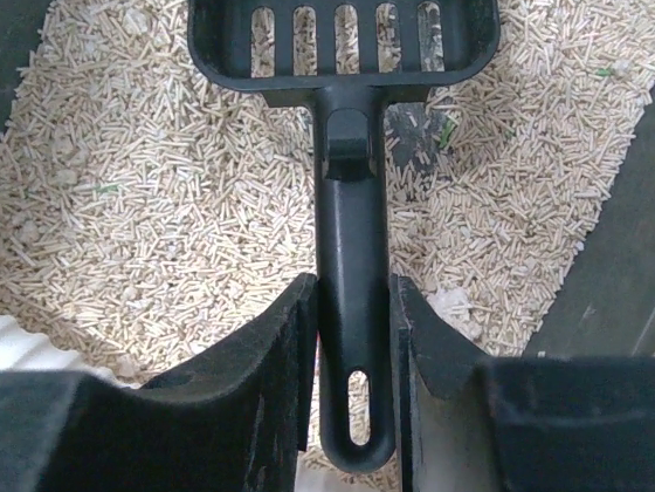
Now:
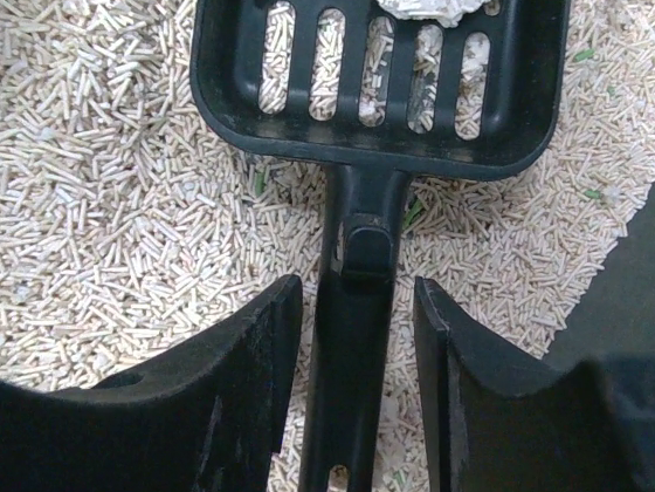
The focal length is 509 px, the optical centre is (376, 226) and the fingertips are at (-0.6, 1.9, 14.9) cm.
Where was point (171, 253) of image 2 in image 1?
[264, 202]
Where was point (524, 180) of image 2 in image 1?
[532, 75]
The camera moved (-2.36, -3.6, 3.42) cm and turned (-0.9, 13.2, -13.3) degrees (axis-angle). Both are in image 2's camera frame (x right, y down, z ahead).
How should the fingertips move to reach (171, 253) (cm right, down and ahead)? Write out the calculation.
In image 1: (264, 202)
Lens distortion: small
Without the rotation = (264, 202) rotated by (0.9, -13.2, 13.3) degrees = (143, 150)
Parallax in y = 150 - 253 = -103 px
Pixels from centre = 150 - 226 = -76 px
Depth = (focal length * move down - pixels from centre * move ahead) / parallax = (509 * (-3.6) - (-76) * 3.42) / (-103) = (-1832.4 - (-259.92)) / (-103) = -1572.48 / (-103) = 15.3 cm
Right of the camera = (x - centre x) * depth / focal length = (171 - 376) * 15.3 / 509 = -6.2 cm
Down from the camera = (y - centre y) * depth / focal length = (253 - 226) * 15.3 / 509 = 0.8 cm
Offset = (right, down, depth) - fingertips = (-6.2, 0.8, 15.3) - (-0.6, 1.9, 14.9) = (-5.6, -1.1, 0.4) cm
Is that point where the fingertips would close? no
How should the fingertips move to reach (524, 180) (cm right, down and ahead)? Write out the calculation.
In image 1: (532, 75)
Lens distortion: small
Without the rotation = (532, 75) rotated by (0.9, -13.2, 13.3) degrees = (441, 99)
Parallax in x = 441 - 524 = -83 px
Pixels from centre = 441 - 376 = 65 px
Depth = (focal length * move right - pixels from centre * move ahead) / parallax = (509 * (-2.36) - 65 * 3.42) / (-83) = (-1201.24 - 222.3) / (-83) = -1423.54 / (-83) = 17.2 cm
Right of the camera = (x - centre x) * depth / focal length = (524 - 376) * 17.2 / 509 = 5.0 cm
Down from the camera = (y - centre y) * depth / focal length = (180 - 226) * 17.2 / 509 = -1.6 cm
Offset = (right, down, depth) - fingertips = (5.0, -1.6, 17.2) - (-0.6, 1.9, 14.9) = (5.6, -3.5, 2.3) cm
Is that point where the fingertips would close? no
